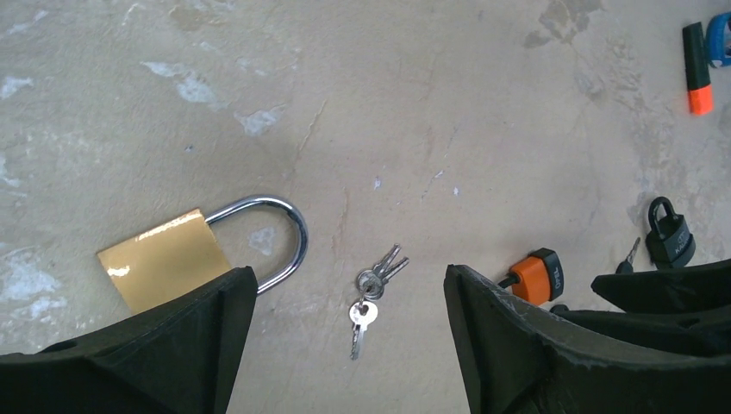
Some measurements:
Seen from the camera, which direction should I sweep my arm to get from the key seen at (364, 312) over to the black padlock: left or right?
right
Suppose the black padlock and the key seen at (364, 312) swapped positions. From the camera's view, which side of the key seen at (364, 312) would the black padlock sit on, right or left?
left
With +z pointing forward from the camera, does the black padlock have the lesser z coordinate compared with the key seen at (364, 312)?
no
